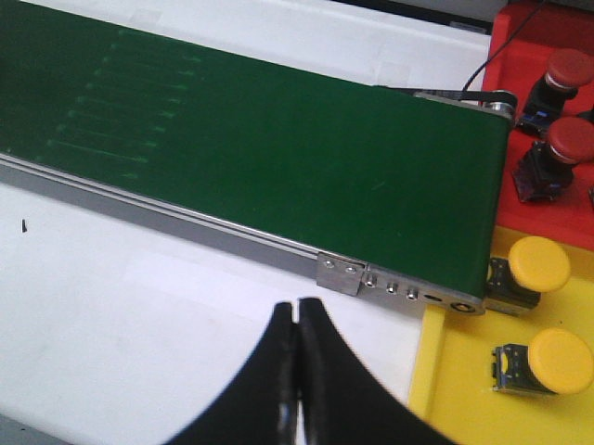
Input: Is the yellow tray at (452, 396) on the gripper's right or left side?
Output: right
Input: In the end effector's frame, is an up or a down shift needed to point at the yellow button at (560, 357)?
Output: down
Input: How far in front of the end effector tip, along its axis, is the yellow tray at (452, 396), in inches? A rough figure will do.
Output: 7 in
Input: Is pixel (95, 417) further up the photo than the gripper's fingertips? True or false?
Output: false
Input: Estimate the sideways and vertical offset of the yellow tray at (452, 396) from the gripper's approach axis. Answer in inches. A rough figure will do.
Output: right: 4 in, down: 7 in
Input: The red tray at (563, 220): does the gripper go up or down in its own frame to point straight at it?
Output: down
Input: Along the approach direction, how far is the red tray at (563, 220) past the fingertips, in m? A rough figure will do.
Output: 0.27 m
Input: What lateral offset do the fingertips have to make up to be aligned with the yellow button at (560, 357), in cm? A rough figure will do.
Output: right: 15 cm
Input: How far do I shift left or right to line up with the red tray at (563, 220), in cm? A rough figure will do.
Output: right: 22 cm
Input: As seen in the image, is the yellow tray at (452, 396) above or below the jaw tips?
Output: below
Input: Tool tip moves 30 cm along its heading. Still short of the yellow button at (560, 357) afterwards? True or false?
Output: false
